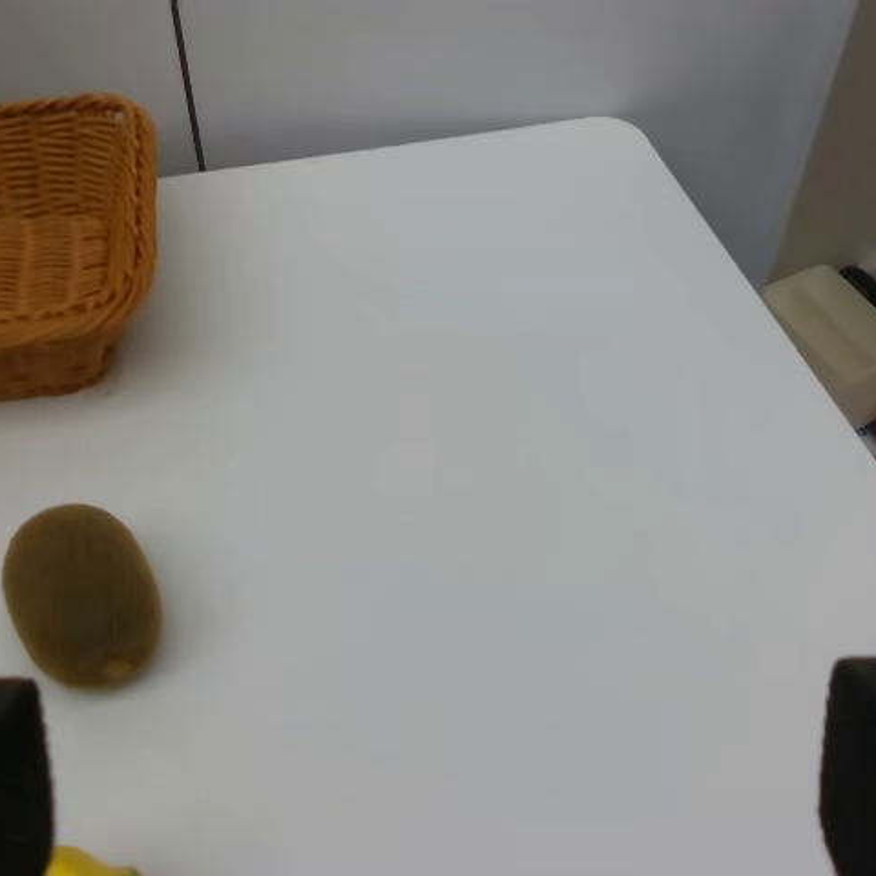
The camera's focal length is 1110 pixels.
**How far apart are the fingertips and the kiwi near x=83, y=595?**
29.8 centimetres

